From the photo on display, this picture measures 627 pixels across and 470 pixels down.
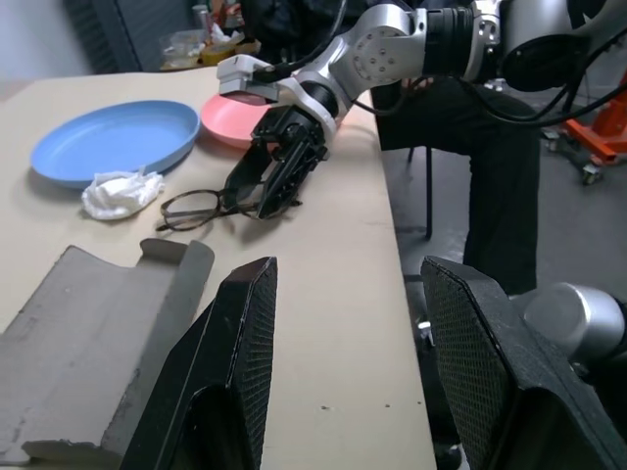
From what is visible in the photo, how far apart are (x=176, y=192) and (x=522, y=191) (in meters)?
0.750

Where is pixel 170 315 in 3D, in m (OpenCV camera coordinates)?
(-0.094, 0.052, 0.252)

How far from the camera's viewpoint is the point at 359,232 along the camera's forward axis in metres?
0.331

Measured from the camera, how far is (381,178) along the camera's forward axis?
0.384 metres

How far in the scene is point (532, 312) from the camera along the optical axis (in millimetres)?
397

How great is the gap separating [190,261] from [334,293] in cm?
10.7

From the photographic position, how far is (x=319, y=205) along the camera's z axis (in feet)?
1.181

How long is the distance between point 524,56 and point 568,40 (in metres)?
0.031

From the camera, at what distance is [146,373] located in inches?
8.84

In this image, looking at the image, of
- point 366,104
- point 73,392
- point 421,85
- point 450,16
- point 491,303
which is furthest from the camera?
point 421,85

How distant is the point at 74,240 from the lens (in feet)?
1.161

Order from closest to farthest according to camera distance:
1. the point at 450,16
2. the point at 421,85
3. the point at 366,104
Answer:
the point at 450,16, the point at 366,104, the point at 421,85

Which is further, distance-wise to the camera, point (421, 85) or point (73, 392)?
point (421, 85)

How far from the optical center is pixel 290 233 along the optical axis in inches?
13.20

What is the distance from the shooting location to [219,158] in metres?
0.440

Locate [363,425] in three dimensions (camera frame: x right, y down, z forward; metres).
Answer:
(0.027, 0.105, 0.214)

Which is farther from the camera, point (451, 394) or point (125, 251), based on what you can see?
point (125, 251)

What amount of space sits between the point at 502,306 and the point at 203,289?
0.250m

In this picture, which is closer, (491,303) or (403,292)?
(491,303)

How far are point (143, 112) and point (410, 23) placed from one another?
37.9 centimetres

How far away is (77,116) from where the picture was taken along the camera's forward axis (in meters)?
0.576

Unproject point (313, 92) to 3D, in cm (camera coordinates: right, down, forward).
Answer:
(-0.2, -13.2, 35.2)

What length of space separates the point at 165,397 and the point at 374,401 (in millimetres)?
187
